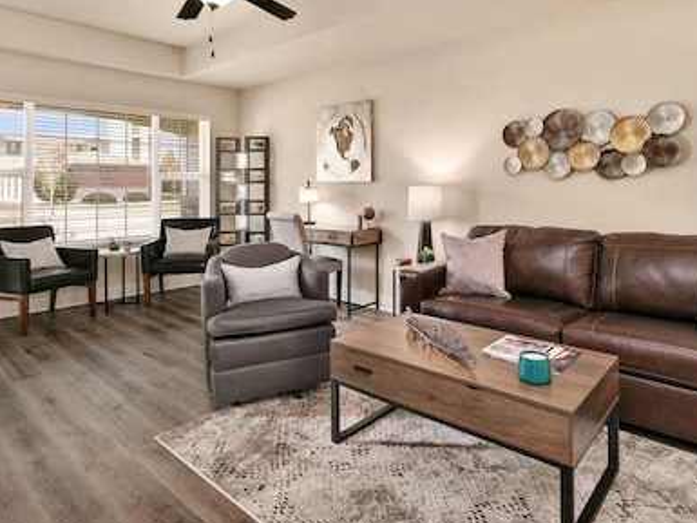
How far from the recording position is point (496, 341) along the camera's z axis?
237 cm

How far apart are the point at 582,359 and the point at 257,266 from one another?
6.88 ft

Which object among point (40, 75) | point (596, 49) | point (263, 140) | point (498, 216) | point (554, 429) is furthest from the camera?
point (263, 140)

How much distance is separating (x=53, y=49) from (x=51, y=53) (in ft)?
0.13

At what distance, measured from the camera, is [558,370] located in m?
1.98

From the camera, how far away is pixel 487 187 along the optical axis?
4083 mm

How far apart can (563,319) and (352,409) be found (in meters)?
1.33

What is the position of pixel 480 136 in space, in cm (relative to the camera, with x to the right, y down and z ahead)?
(117, -111, 409)

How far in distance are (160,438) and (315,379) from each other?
0.90 metres

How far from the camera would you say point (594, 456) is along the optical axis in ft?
7.41

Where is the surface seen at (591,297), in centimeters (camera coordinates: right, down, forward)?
(157, 22, 305)

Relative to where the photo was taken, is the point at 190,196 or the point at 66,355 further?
the point at 190,196

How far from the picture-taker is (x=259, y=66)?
5184 millimetres

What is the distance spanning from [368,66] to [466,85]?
123 cm

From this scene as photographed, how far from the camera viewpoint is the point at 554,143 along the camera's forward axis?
11.8 ft

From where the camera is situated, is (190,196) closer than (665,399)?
No

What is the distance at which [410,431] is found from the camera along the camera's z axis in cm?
256

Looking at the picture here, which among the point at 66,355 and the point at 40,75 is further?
the point at 40,75

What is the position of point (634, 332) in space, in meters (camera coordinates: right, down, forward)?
(1.49, 0.36, 2.45)

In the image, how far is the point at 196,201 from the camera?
6416mm

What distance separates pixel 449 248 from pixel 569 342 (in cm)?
112

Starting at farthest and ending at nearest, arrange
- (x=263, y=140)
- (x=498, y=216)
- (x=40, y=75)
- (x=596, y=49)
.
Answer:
(x=263, y=140) > (x=40, y=75) > (x=498, y=216) > (x=596, y=49)

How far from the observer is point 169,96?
593cm
